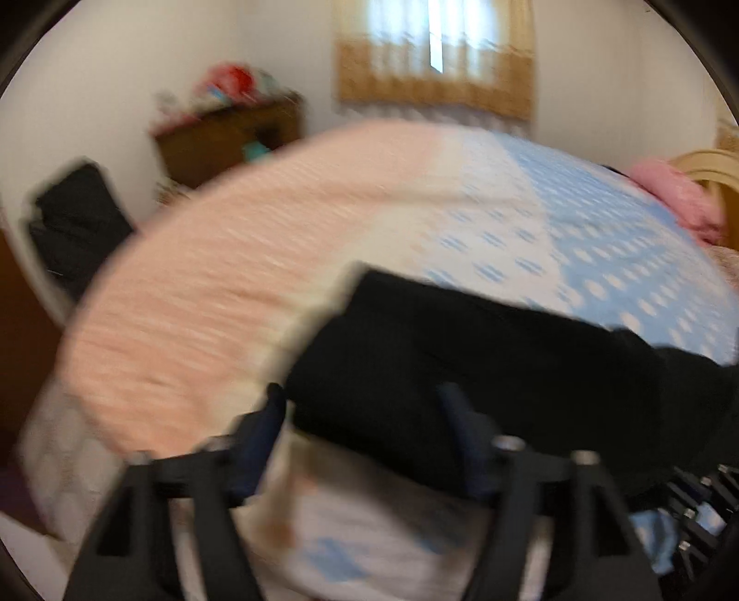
[request] Under 40cm from the camera, the pants at <462, 361>?
[reply] Yes.
[request] If I'm looking through this camera, how far away is the point at <140, 394>? Round it.
[reply] ~13cm.
[request] what is distance of the point at <418, 422> to the camera
Round it.
[reply] ~12cm.
